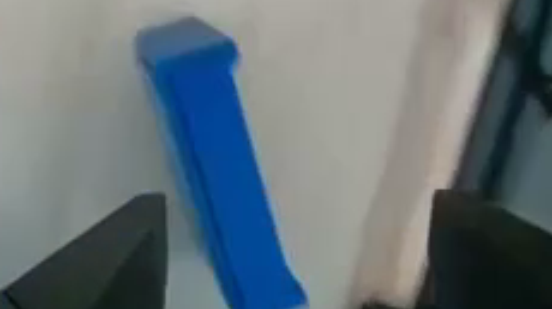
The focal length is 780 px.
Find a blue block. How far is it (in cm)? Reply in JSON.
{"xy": [188, 56], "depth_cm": 15.0}
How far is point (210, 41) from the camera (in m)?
0.155
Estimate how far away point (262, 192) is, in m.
0.158
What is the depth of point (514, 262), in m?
0.081
